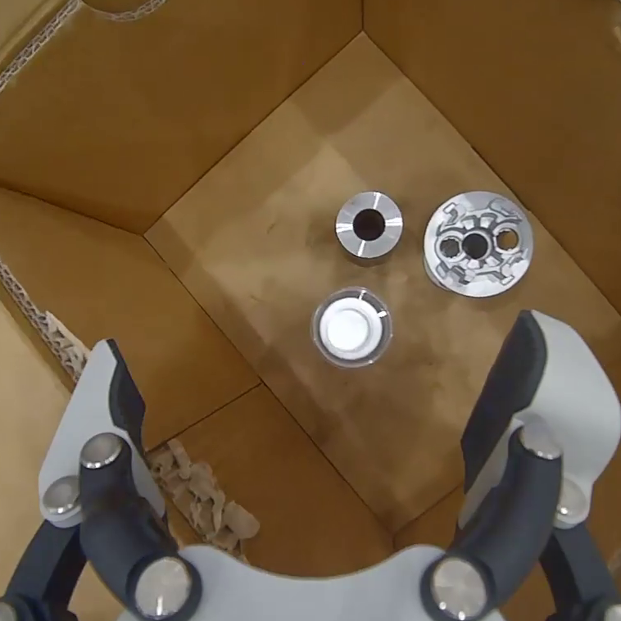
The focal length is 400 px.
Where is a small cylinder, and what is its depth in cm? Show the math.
Pixel: (369, 224)
Endpoints: (345, 249), (393, 201)
Size in the image = √((393 - 345)² + (249 - 201)²) = 68 px
True size ≈ 3.8 cm
Depth = focal length × true size / size in the image = 400 × 3.8 / 68 = 22.4 cm
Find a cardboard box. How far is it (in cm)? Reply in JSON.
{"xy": [142, 79], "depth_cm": 18.6}
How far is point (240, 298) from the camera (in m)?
0.282
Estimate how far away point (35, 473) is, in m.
0.128
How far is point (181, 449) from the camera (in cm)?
15.2
